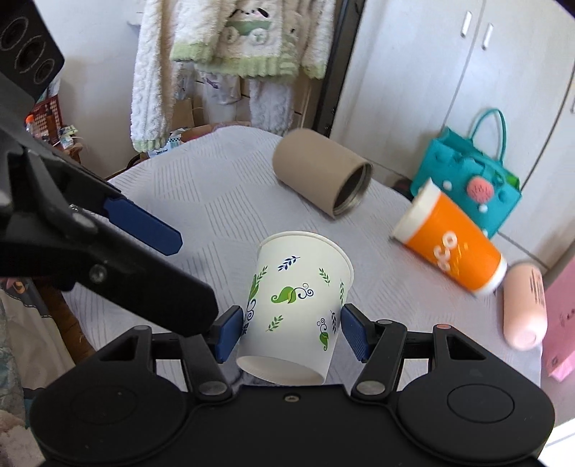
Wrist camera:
Checking: how far is pixel (142, 296) from my camera right now? (Unit: cm)
That's 6.7 cm.
Say the depth of pixel (322, 370). (Unit: cm)
Roughly 12.2 cm.
Depth of pixel (490, 403) from the viewer? (Unit: cm)
The camera is 3.9 cm from pixel (490, 403).
How far is pixel (425, 303) from me, looking through this camera? (Unit: cm)
I'd estimate 24.7 cm.
Check if pixel (308, 117) is closer to camera than pixel (256, 188). Return a boolean.
False
What's the depth to pixel (370, 176)? (Unit: cm)
It's about 29.9 cm away.
